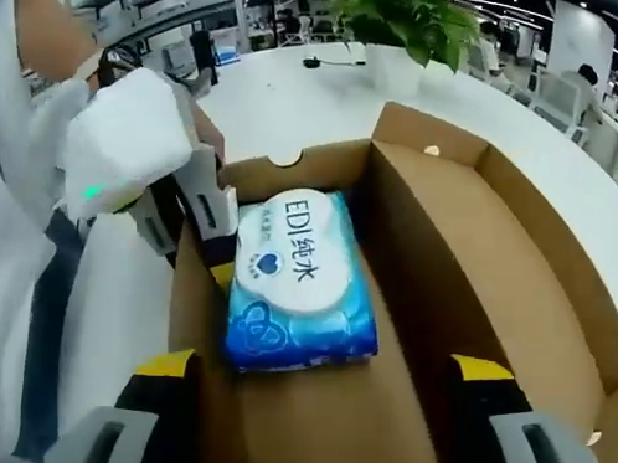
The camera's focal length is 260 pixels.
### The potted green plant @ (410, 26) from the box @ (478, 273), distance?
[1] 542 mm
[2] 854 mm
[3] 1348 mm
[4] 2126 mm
1

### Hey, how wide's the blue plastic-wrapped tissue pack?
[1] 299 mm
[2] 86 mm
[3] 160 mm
2

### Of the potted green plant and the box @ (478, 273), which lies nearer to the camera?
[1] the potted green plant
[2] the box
2

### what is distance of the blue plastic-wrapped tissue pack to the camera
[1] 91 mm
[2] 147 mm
2

